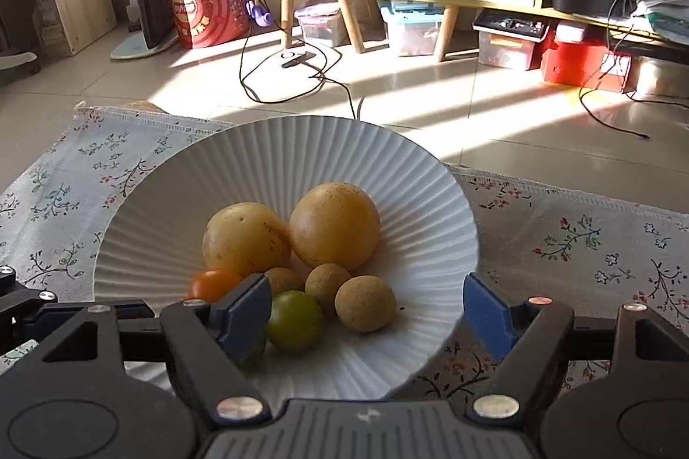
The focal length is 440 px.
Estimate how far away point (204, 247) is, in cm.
22.6
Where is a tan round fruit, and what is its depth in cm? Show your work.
Position in the image: (336, 222)
Endpoints: (290, 221), (379, 229)
Span in the image = sqrt((379 - 290)**2 + (229 - 221)**2) = 89 px
Actual span ~ 4.8 cm
Depth = focal length * actual span / span in the image = 440 * 4.8 / 89 = 23.7 cm
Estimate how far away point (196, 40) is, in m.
1.26
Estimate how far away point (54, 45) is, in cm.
140.2
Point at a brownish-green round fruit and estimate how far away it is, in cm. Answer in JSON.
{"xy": [294, 327], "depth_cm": 18.2}
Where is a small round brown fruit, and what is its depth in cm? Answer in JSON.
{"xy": [323, 282], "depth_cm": 20.3}
